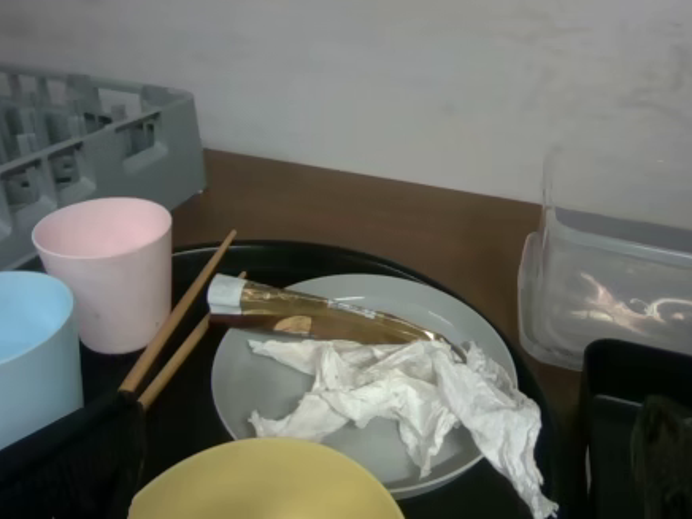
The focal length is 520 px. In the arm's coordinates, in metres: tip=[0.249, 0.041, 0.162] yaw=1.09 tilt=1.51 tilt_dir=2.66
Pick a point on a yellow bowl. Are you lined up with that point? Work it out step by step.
Yellow bowl: at (261, 478)
Where the gripper would land if lowered straight down: below the picture
Offset right in the picture ≈ -0.047 m
Offset up in the picture ≈ 0.083 m
Picture right, in the arm's axes = (cos(yaw), sin(yaw)) = (cos(1.09), sin(1.09)) = (0.462, 0.887)
Picture up, in the arm's axes = (-sin(yaw), cos(yaw)) = (-0.887, 0.462)
Move = offset right · picture right + offset up · picture up = -0.047 · (0.462, 0.887) + 0.083 · (-0.887, 0.462) = (-0.095, -0.003) m
New position = tip + move = (0.249, 0.041) + (-0.095, -0.003) = (0.154, 0.038) m
Length of the move = √((-0.095)² + (-0.003)²) = 0.095 m
Lined up (within 0.02 m)? 0.095 ≥ 0.02, so no
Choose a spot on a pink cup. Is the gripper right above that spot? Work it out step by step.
Pink cup: at (102, 240)
Where the gripper would land if lowered straight down: below the picture
Offset right in the picture ≈ -0.181 m
Offset up in the picture ≈ 0.227 m
Picture right, in the arm's axes = (cos(yaw), sin(yaw)) = (cos(1.09), sin(1.09)) = (0.462, 0.887)
Picture up, in the arm's axes = (-sin(yaw), cos(yaw)) = (-0.887, 0.462)
Move = offset right · picture right + offset up · picture up = -0.181 · (0.462, 0.887) + 0.227 · (-0.887, 0.462) = (-0.285, -0.056) m
New position = tip + move = (0.249, 0.041) + (-0.285, -0.056) = (-0.036, -0.015) m
Length of the move = √((-0.285)² + (-0.056)²) = 0.290 m
Lined up (within 0.02 m)? 0.290 ≥ 0.02, so no
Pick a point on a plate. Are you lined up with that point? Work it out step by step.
Plate: at (254, 384)
Where the gripper would land if lowered straight down: below the picture
Offset right in the picture ≈ -0.071 m
Offset up in the picture ≈ 0.171 m
Picture right, in the arm's axes = (cos(yaw), sin(yaw)) = (cos(1.09), sin(1.09)) = (0.462, 0.887)
Picture up, in the arm's axes = (-sin(yaw), cos(yaw)) = (-0.887, 0.462)
Move = offset right · picture right + offset up · picture up = -0.071 · (0.462, 0.887) + 0.171 · (-0.887, 0.462) = (-0.184, 0.016) m
New position = tip + move = (0.249, 0.041) + (-0.184, 0.016) = (0.065, 0.057) m
Length of the move = √((-0.184)² + 0.016²) = 0.185 m
Lined up (within 0.02 m)? 0.185 ≥ 0.02, so no
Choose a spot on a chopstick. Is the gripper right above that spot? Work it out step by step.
Chopstick: at (153, 351)
Where the gripper would land if lowered straight down: below the picture
Offset right in the picture ≈ -0.137 m
Offset up in the picture ≈ 0.183 m
Picture right, in the arm's axes = (cos(yaw), sin(yaw)) = (cos(1.09), sin(1.09)) = (0.462, 0.887)
Picture up, in the arm's axes = (-sin(yaw), cos(yaw)) = (-0.887, 0.462)
Move = offset right · picture right + offset up · picture up = -0.137 · (0.462, 0.887) + 0.183 · (-0.887, 0.462) = (-0.226, -0.037) m
New position = tip + move = (0.249, 0.041) + (-0.226, -0.037) = (0.023, 0.004) m
Length of the move = √((-0.226)² + (-0.037)²) = 0.229 m
Lined up (within 0.02 m)? 0.229 ≥ 0.02, so no
